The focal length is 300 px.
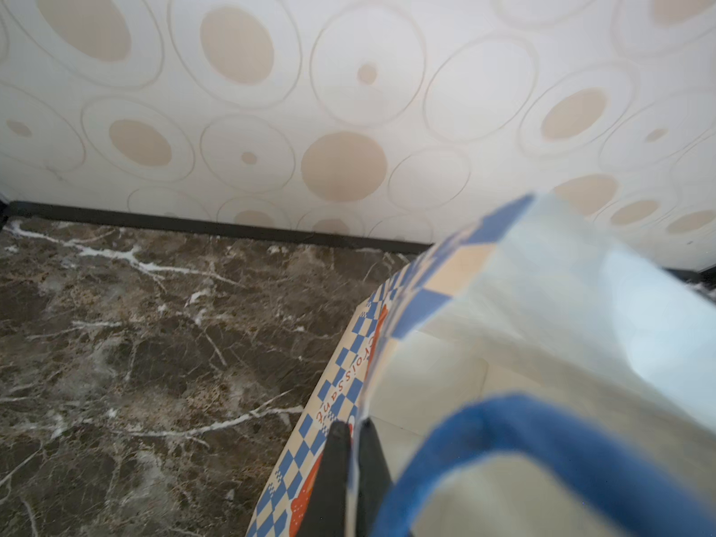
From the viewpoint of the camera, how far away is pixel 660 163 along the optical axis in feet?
1.25

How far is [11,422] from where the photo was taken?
0.27 meters

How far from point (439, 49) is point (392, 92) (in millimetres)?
50

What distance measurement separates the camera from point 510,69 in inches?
10.82

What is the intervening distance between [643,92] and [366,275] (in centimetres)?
33.9

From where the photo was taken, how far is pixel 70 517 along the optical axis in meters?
0.25

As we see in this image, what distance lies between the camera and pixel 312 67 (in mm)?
264

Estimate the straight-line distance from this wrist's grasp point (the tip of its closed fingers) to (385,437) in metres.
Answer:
0.16

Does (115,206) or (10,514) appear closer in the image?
(10,514)

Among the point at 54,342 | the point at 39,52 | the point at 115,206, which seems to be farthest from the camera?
the point at 115,206

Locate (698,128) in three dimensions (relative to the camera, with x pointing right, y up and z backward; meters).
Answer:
(0.371, 0.143, -0.338)

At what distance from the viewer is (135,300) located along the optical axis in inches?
13.23

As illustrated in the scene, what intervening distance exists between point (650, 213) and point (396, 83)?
45.0 centimetres

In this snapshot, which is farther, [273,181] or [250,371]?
[273,181]

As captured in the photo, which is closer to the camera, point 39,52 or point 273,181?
point 39,52

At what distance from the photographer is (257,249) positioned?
0.40 meters

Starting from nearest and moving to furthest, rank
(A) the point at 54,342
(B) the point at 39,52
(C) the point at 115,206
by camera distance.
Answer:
(B) the point at 39,52 → (A) the point at 54,342 → (C) the point at 115,206

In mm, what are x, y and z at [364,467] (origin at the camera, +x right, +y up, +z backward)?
(1, -45, -73)

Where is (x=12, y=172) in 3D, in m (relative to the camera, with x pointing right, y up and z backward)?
(-0.402, 0.104, -0.337)

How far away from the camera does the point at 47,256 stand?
33.5 cm

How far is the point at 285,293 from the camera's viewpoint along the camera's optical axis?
38.1cm

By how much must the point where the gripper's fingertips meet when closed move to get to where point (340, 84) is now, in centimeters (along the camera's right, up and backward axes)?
(-1.3, 21.0, -18.4)

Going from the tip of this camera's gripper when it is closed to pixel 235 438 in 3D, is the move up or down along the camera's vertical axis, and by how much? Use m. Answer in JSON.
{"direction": "down", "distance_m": 0.111}

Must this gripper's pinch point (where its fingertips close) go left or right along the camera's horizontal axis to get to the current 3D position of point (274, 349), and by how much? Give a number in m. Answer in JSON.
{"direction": "left", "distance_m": 0.095}

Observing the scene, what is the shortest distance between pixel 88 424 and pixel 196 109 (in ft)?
0.99

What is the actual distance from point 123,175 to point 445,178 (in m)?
0.39
